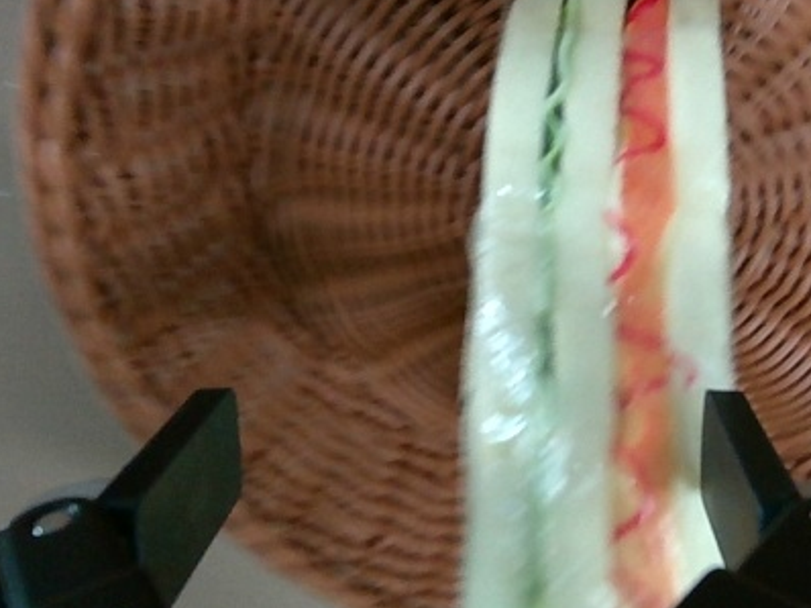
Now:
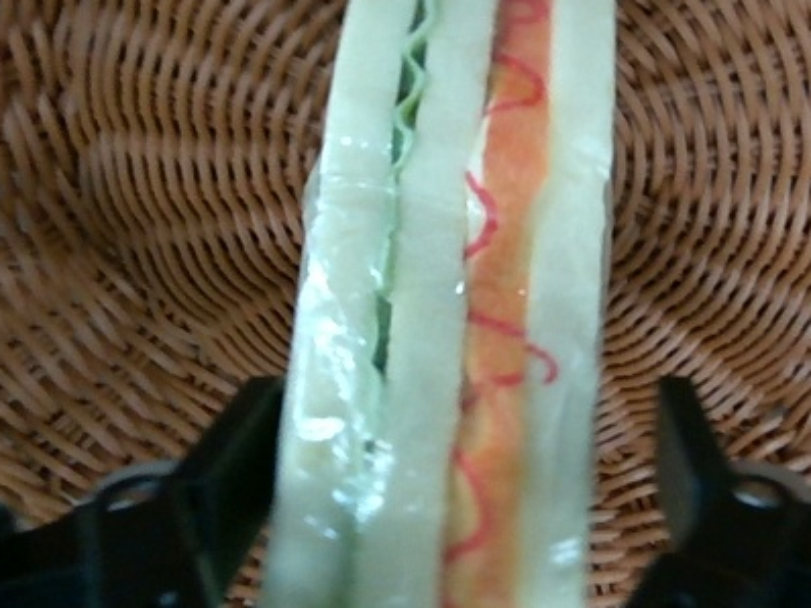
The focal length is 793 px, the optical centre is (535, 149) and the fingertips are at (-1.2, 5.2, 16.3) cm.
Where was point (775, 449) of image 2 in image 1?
out of view
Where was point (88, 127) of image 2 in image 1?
[271, 198]
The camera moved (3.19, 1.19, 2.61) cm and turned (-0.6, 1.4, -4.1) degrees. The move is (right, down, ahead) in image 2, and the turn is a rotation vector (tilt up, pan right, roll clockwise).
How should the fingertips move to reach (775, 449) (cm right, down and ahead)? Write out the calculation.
Same point in image 1: out of view, so can't triangulate
Depth by eye ≈ 21.7 cm
Right of the camera = (x - centre x) * depth / focal length = (775 - 535) * 21.7 / 793 = 6.6 cm
Down from the camera = (y - centre y) * depth / focal length = (449 - 149) * 21.7 / 793 = 8.2 cm
Offset = (right, down, depth) - fingertips = (6.6, 8.2, 21.7) - (-1.2, 5.2, 16.3) = (7.8, 3.0, 5.4) cm
Would closing now pinch that exact spot? no
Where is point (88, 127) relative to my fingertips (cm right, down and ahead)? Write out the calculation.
Same point in image 1: (271, 198)
Lens distortion: small
Without the rotation = (271, 198) rotated by (0.6, -1.4, 4.1) degrees = (247, 170)
Disparity in x = 247 - 88 = 159 px
Pixels from centre = 247 - 535 = -288 px
Depth = (focal length * move right - pixels from centre * move ahead) / disparity = (793 * 3.19 - (-288) * 2.61) / 159 = (2529.67 - (-751.68)) / 159 = 3281.35 / 159 = 20.6 cm
Right of the camera = (x - centre x) * depth / focal length = (88 - 535) * 20.6 / 793 = -11.6 cm
Down from the camera = (y - centre y) * depth / focal length = (127 - 149) * 20.6 / 793 = -0.6 cm
Offset = (right, down, depth) - fingertips = (-11.6, -0.6, 20.6) - (-1.2, 5.2, 16.3) = (-10.4, -5.8, 4.3) cm
Would closing now pinch that exact spot? no
